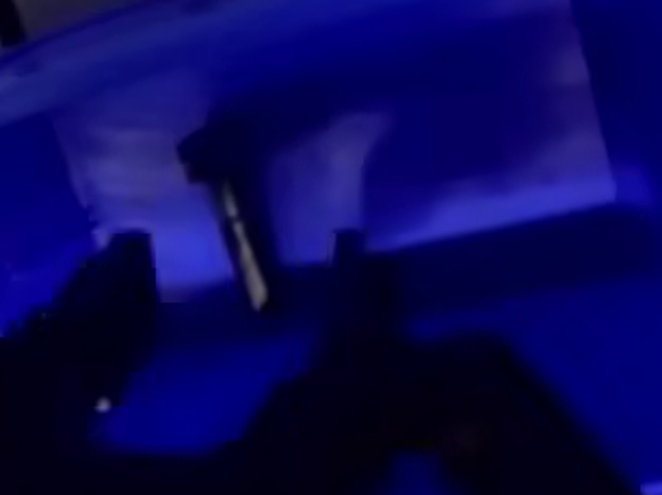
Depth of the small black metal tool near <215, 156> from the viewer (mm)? about 180 millimetres
